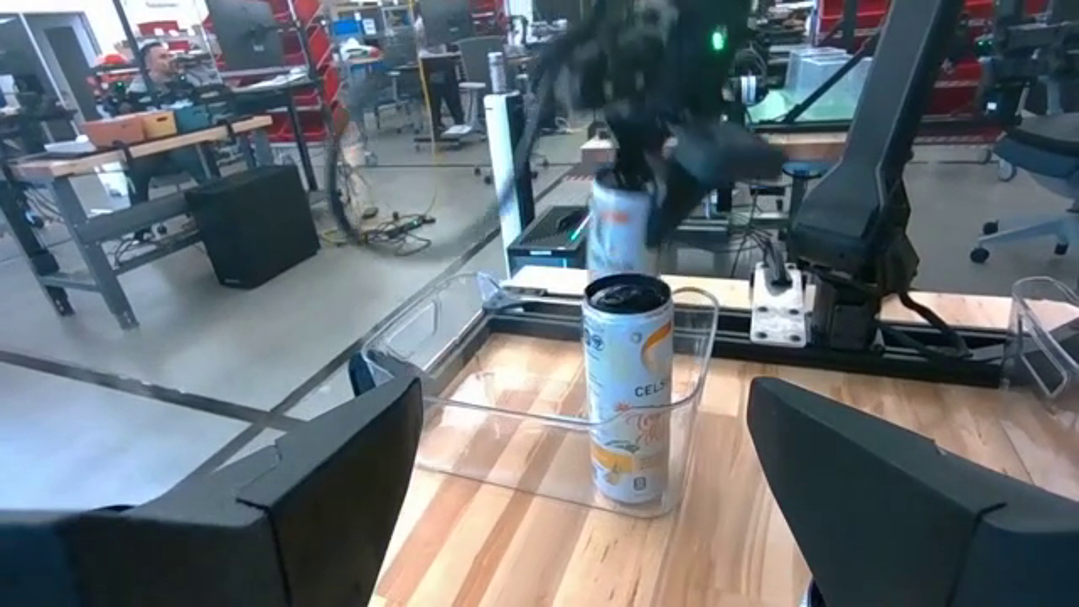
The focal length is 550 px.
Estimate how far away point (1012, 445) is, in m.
0.399
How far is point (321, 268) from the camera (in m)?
3.314
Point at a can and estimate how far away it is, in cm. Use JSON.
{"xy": [628, 304], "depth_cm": 33.2}
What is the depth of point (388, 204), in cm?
416.6
